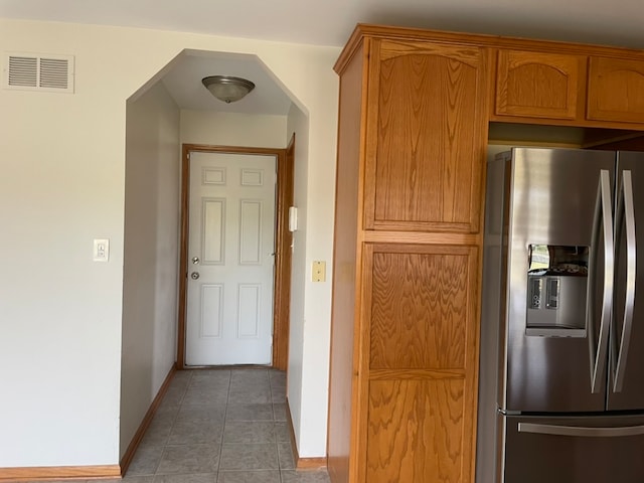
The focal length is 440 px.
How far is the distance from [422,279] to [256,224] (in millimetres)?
2415

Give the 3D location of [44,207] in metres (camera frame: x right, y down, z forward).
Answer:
(-1.38, -0.17, 2.21)

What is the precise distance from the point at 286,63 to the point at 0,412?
7.52ft

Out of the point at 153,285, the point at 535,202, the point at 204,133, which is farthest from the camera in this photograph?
the point at 204,133

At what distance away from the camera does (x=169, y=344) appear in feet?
12.1

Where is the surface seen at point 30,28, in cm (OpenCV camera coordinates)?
(-142, -103, 215)

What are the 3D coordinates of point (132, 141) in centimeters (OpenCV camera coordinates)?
(-101, -53, 236)

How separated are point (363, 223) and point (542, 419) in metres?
1.05

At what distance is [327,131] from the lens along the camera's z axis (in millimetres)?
2373

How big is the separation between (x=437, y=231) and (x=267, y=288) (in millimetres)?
2463

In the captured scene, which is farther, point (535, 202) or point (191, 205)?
point (191, 205)

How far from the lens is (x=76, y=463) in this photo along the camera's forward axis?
2.27m

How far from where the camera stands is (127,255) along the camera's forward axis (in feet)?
7.63

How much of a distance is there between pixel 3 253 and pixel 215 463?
1.57m

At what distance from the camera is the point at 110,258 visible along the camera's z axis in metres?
2.25

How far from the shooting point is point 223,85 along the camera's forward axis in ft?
9.40

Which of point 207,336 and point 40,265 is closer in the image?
point 40,265

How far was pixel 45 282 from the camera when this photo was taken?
2.22 metres

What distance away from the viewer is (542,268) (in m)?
1.72

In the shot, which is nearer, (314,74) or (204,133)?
(314,74)

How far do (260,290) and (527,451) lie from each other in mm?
2709

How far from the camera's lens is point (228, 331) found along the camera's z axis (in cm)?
403

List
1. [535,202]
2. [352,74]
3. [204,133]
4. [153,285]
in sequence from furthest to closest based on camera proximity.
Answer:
[204,133] > [153,285] > [352,74] > [535,202]
